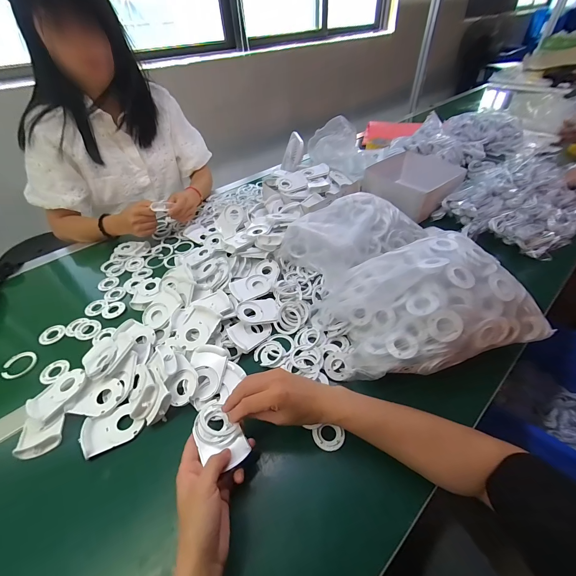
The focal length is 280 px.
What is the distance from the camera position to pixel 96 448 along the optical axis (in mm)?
389

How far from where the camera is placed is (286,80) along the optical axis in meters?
2.146

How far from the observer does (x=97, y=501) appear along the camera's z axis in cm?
35.2

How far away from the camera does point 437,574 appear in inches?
15.37

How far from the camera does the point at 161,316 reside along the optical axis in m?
0.550

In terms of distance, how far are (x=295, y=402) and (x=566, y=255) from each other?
66.6 centimetres

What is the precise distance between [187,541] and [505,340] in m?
0.481

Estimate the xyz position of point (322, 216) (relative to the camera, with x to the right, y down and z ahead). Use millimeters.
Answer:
(80, -166, 638)

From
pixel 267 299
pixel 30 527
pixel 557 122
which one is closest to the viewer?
pixel 30 527

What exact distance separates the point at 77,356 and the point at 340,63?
7.395ft

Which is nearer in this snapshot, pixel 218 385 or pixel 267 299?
pixel 218 385

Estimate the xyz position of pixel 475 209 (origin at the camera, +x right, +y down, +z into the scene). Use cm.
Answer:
(45.8, -19.2, 67.7)

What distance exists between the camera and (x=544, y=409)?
0.810 meters

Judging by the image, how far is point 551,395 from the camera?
823 mm

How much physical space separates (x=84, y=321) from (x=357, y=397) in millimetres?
548

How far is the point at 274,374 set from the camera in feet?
1.187

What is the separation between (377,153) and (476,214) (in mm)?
492

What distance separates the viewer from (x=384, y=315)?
17.56 inches

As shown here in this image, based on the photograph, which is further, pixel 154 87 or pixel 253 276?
pixel 154 87

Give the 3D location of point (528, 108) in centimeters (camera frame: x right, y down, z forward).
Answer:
(86.3, -64.4, 99.3)

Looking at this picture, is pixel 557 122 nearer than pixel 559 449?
No

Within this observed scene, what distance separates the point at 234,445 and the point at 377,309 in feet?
0.951

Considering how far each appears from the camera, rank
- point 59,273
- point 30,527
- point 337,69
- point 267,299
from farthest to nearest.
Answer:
point 337,69
point 59,273
point 267,299
point 30,527
